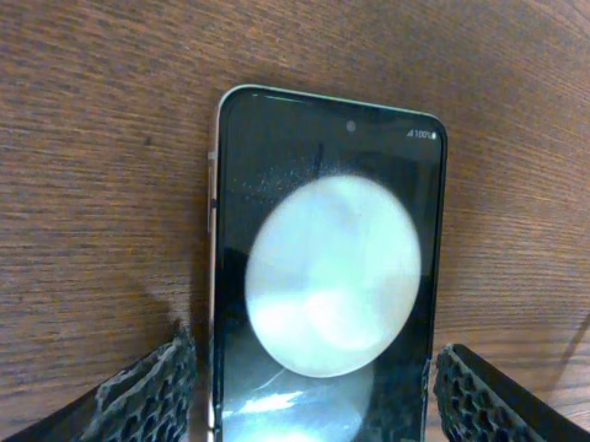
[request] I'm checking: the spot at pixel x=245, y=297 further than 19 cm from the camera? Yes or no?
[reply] no
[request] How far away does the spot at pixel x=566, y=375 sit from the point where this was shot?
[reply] 17.7 cm
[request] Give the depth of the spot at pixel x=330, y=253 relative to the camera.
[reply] 8.9 cm
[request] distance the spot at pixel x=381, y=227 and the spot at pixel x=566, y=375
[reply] 15.3 cm
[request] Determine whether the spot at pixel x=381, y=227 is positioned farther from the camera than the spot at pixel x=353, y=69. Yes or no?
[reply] no
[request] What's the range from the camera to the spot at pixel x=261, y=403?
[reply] 8.8 cm
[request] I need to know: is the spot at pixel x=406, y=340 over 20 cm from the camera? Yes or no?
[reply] no
